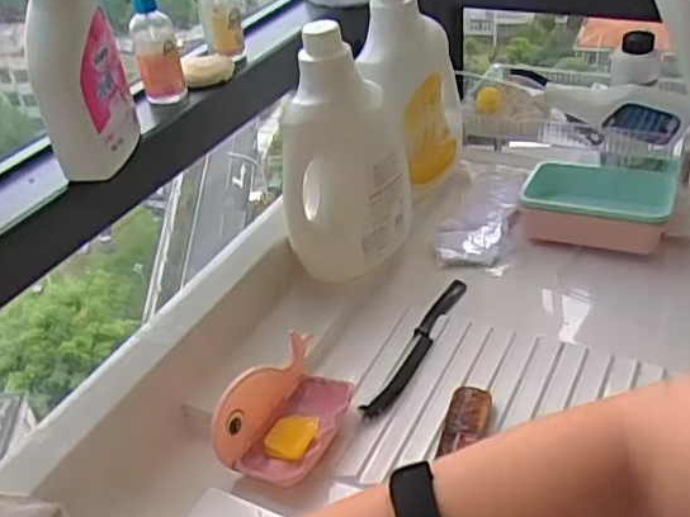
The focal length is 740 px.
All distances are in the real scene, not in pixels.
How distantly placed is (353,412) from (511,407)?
0.503ft

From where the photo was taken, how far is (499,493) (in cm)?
36.5

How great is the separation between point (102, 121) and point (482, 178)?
1.753ft

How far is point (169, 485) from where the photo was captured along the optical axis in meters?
0.70

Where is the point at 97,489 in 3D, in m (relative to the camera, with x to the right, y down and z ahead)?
(-0.222, 0.207, 0.659)

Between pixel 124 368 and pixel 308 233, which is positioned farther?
pixel 308 233

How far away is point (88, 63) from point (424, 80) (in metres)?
0.45

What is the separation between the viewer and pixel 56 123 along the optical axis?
613 millimetres

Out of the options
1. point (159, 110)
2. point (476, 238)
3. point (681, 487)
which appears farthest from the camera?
point (476, 238)

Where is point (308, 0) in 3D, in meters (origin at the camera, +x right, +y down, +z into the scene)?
(-0.048, -0.340, 0.972)

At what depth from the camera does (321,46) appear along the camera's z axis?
74.6cm

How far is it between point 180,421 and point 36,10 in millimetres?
398

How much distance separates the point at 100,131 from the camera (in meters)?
0.62

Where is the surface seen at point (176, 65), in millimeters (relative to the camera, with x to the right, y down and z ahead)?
(-169, -194, 742)

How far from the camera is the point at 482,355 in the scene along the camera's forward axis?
0.75m

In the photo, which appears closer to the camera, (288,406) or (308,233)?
(288,406)

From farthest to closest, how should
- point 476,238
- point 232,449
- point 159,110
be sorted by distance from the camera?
point 476,238 → point 159,110 → point 232,449

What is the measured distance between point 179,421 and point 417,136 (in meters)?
0.44

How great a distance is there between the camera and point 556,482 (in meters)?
0.35

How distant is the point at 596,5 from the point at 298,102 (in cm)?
47.0

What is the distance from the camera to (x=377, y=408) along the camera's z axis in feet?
2.37

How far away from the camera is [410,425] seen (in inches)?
27.81
